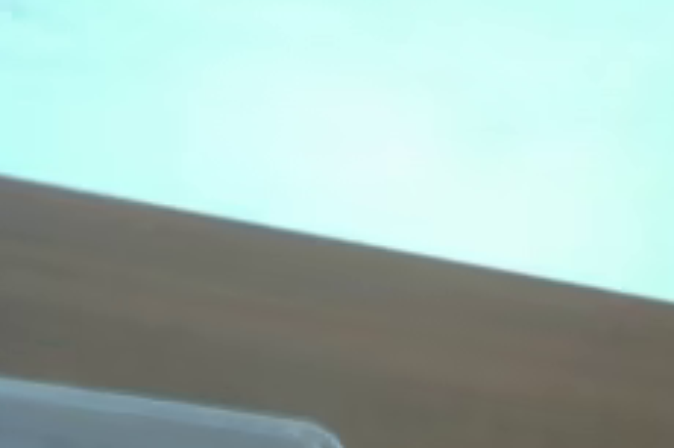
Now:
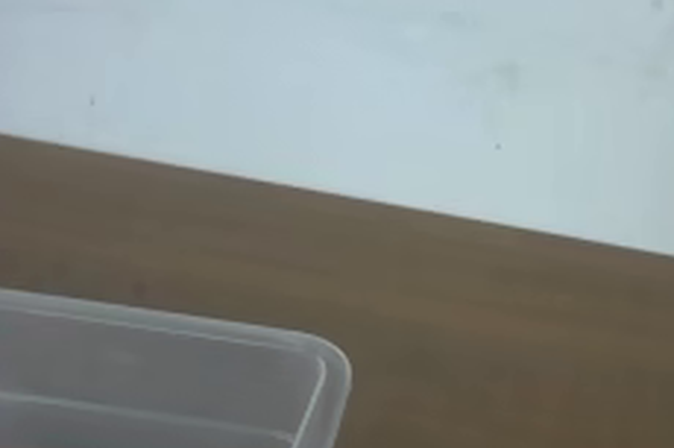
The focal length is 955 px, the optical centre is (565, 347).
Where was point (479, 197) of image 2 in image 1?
[465, 241]
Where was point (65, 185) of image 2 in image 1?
[72, 232]
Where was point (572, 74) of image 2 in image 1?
[553, 130]
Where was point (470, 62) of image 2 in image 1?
[456, 117]
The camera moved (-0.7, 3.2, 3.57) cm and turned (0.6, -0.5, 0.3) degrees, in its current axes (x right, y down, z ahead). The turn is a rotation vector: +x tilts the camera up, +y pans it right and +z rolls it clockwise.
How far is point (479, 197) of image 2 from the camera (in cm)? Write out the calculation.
Match in image 1: (465, 241)
Lens distortion: small
With the camera's turn undone = (465, 241) rotated by (-0.6, 0.5, -0.3) degrees = (473, 252)
Shift in y = 252 - 197 = 55 px
Pixels from centre = 252 - 347 = -95 px
Depth = (focal length * move down - pixels from centre * move ahead) / shift = (955 * 3.2 - (-95) * 3.57) / 55 = (3056 - (-339.15)) / 55 = 3395.15 / 55 = 61.7 cm
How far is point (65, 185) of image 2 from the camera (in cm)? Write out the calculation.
Match in image 1: (72, 232)
Lens distortion: small
With the camera's turn undone = (72, 232) rotated by (-0.6, 0.5, -0.3) degrees = (83, 245)
Shift in y = 245 - 185 = 60 px
Pixels from centre = 245 - 347 = -102 px
Depth = (focal length * move down - pixels from centre * move ahead) / shift = (955 * 3.2 - (-102) * 3.57) / 60 = (3056 - (-364.14)) / 60 = 3420.14 / 60 = 57.0 cm
